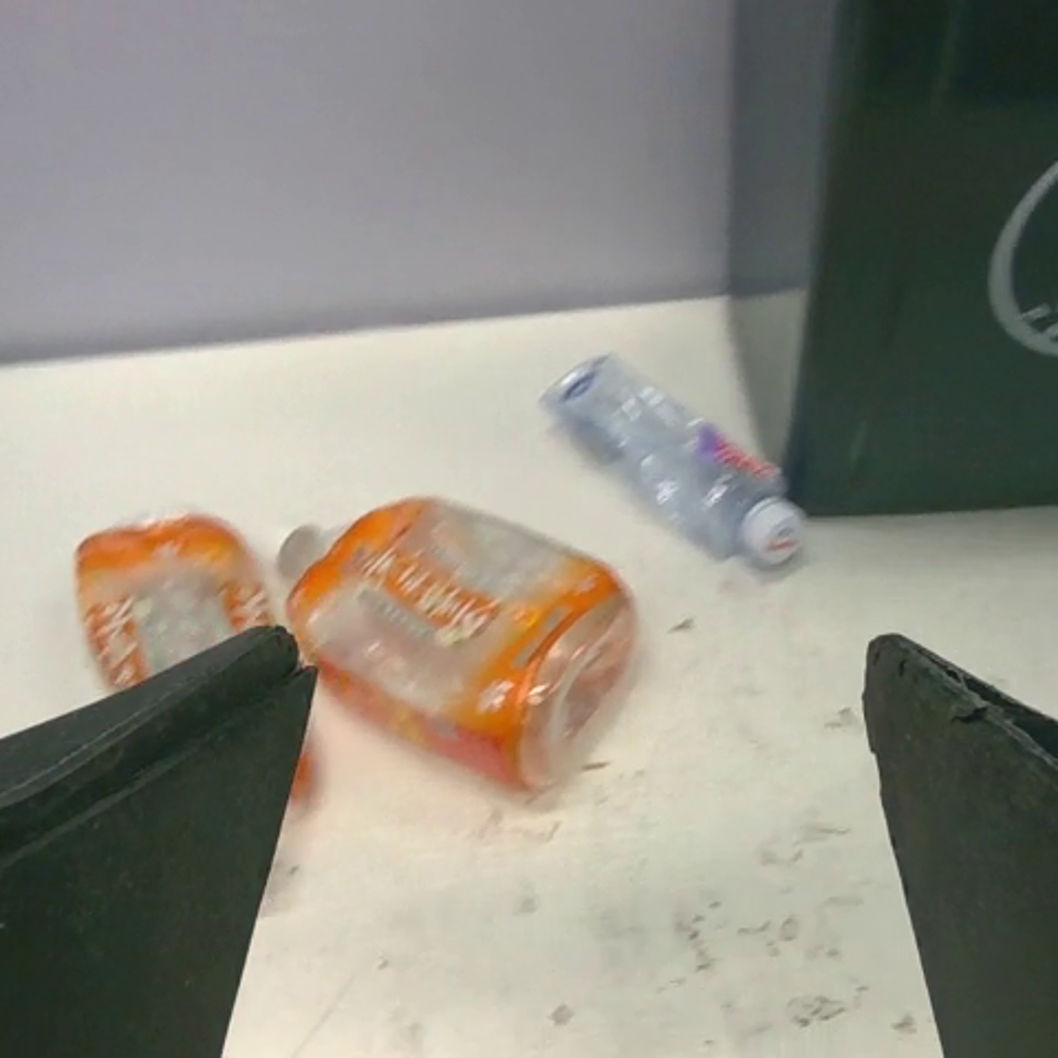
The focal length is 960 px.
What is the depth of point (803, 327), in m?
0.440
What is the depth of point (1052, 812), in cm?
8.4
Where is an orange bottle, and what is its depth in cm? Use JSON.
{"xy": [463, 627], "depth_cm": 42.3}
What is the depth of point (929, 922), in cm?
11.8
